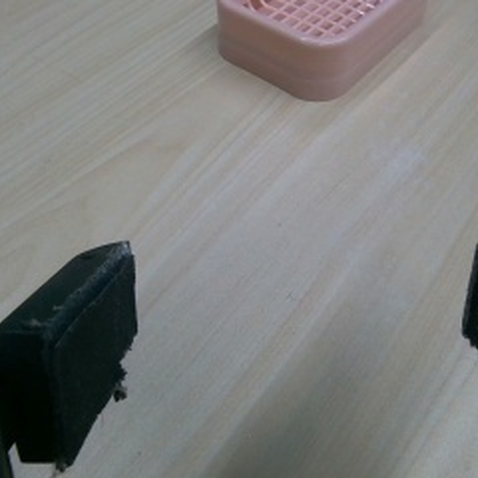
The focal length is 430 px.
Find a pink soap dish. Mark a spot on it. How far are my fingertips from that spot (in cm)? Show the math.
Where the fingertips would meet: at (299, 267), depth: about 11.4 cm
Pink soap dish: at (307, 44), depth: about 21.3 cm
Ahead = object depth - fingertip depth = 21.3 - 11.4 = 9.9 cm
Right of the fingertips: about 1.2 cm
Down from the fingertips: about -10.3 cm
Total distance = sqrt(ahead^2 + right^2 + down^2) = sqrt(9.9^2 + 1.2^2 + (-10.3)^2) = 14.3 cm
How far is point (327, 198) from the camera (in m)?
0.207
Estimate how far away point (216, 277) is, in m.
0.186
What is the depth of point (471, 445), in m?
0.153
